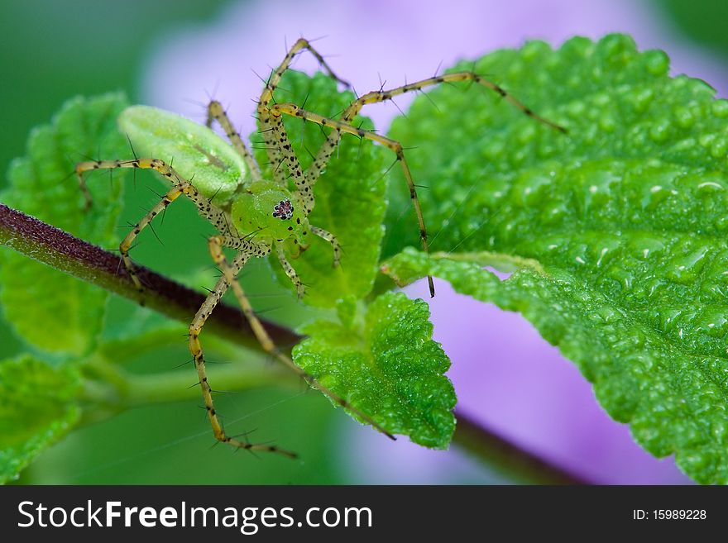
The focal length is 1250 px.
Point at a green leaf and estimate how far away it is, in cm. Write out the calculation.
Pixel: (336, 195)
Opposite edges: (319, 74), (349, 294)
Span in the image = sqrt((349 - 319)^2 + (294 - 74)^2) = 222 px
True span ≈ 1.4 cm
Depth = focal length * true span / span in the image = 1250 * 1.4 / 222 = 7.9 cm
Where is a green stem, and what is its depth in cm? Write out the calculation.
Pixel: (165, 385)
Opposite edges: (82, 393), (292, 373)
Span in the image = sqrt((292 - 82)^2 + (393 - 373)^2) = 211 px
True span ≈ 1.5 cm
Depth = focal length * true span / span in the image = 1250 * 1.5 / 211 = 8.9 cm
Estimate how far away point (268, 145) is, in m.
0.087
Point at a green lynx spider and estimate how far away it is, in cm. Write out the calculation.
Pixel: (254, 197)
Opposite edges: (191, 350), (343, 82)
Span in the image = sqrt((343 - 191)^2 + (350 - 82)^2) = 308 px
True span ≈ 2.2 cm
Depth = focal length * true span / span in the image = 1250 * 2.2 / 308 = 8.9 cm
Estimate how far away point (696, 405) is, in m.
0.067
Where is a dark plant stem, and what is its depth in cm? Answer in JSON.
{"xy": [507, 456], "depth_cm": 8.4}
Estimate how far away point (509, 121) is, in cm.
8.8
